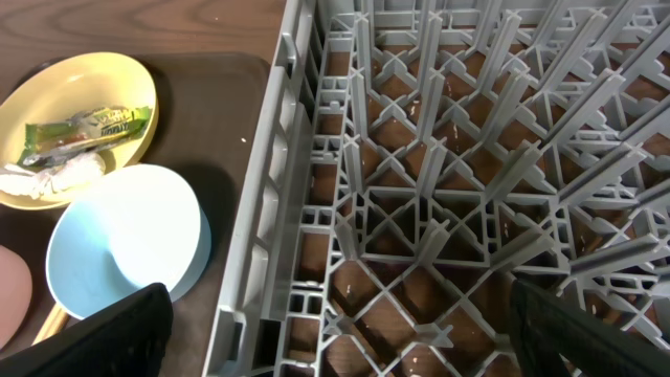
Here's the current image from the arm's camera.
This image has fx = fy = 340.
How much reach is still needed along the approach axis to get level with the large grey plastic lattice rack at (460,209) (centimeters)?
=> 16.5 centimeters.
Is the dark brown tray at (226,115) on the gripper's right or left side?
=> Left.
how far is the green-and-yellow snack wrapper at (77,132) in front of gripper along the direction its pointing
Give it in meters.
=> 0.252 meters.
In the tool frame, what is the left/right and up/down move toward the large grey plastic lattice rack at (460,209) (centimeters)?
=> 10.0 centimeters right / 5.7 centimeters down.
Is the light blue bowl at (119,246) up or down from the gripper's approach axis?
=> Down.
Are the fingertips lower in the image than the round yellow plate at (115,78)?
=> Yes.
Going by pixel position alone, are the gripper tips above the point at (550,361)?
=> Yes.
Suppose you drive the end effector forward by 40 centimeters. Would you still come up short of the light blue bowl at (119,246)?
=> No.
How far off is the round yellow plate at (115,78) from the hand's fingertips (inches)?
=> 15.5 inches.
